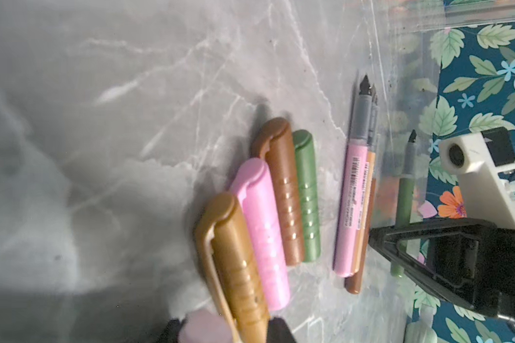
(1) Between the green cap at (303, 142) and the pink cap at (251, 185), which object is the closer one to the gripper's fingertips? Return JSON.
Solution: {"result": "pink cap"}
(2) Which lateral side of the fingertips, as seen in the photo, is the brown cap at (274, 148) on? Return JSON.
Solution: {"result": "right"}
(3) gripper needs to close in on the brown cap at (274, 148) — up or down in the frame? Return JSON.
Solution: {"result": "up"}
(4) Does a 10 centimeters forward stroke of the gripper carry the fingertips past the brown cap at (274, 148)? Return JSON.
Solution: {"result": true}
